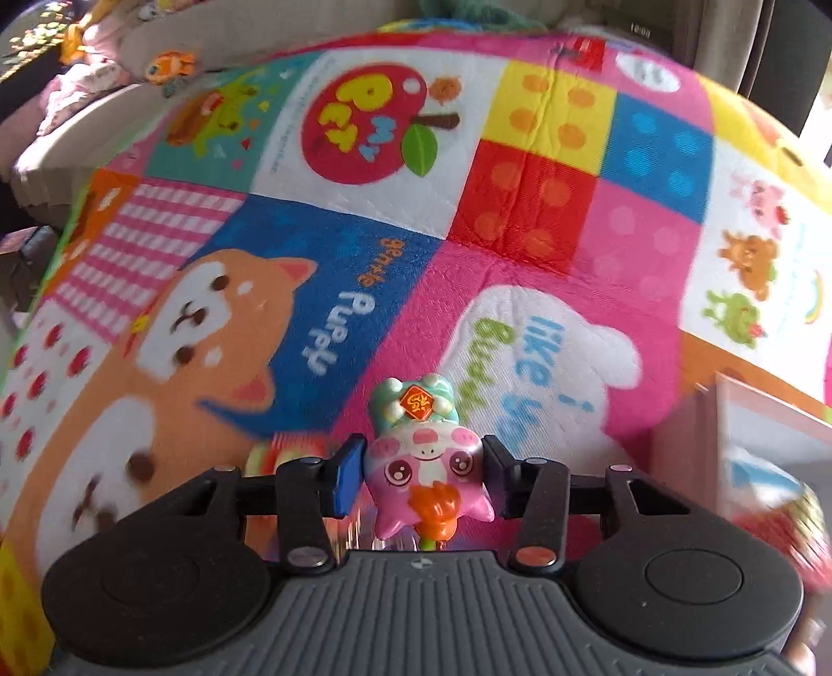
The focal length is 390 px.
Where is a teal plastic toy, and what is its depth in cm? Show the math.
Pixel: (423, 400)
Endpoints: (368, 409), (454, 395)
Apparent size = sqrt((454 - 368)^2 + (409 - 395)^2) = 87 px
Physical size ≈ 3.3 cm
Distance from the camera = focal length * physical size / apparent size = 390 * 3.3 / 87 = 14.8 cm
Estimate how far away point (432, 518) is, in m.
0.111
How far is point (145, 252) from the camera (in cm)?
29.8
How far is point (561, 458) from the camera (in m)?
0.196
